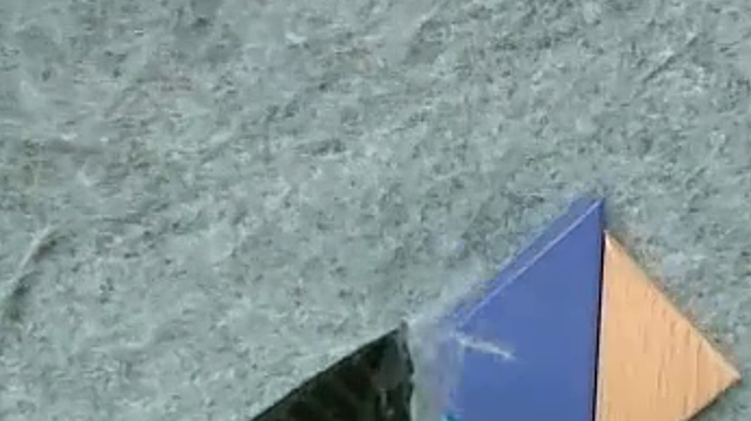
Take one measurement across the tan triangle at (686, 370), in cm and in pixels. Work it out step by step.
Actual span ≈ 2.4 cm
Edge pixels: (599, 365), (738, 373)
Span in pixels = √((738 - 599)² + (373 - 365)²) = 139 px
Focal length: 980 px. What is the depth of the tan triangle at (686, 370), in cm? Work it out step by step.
Depth = focal length · actual span / span in pixels = 980 · 2.4 / 139 = 16.9 cm
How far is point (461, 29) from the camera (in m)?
0.169
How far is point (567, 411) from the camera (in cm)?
17.2
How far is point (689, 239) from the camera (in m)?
0.173
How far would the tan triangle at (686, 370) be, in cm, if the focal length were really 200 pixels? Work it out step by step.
Depth = focal length · actual span / span in pixels = 200 · 2.4 / 139 = 3.5 cm
